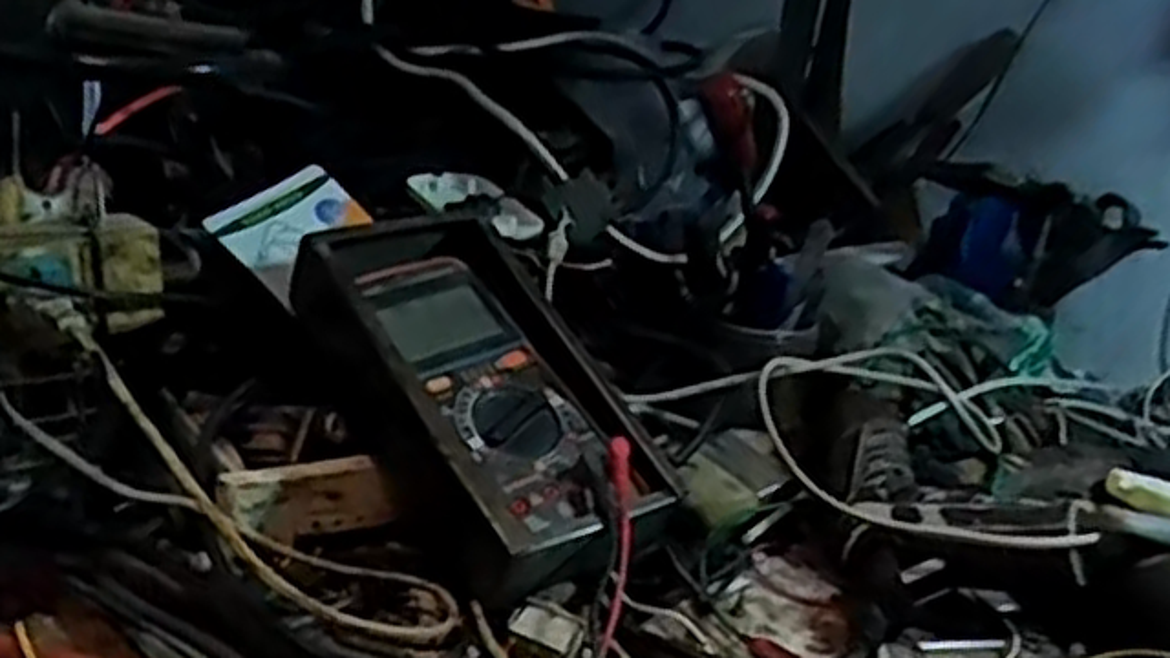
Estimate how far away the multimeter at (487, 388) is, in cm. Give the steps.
Edge pixels: (344, 228), (597, 572)
Actual size: about 20.9 cm
Size in pixels = sqrt((597 - 344)^2 + (572 - 228)^2) = 427 px
Focal length: about 1200 px
Distance from the camera = focal length * actual size / size in pixels = 1200 * 20.9 / 427 = 58.7 cm
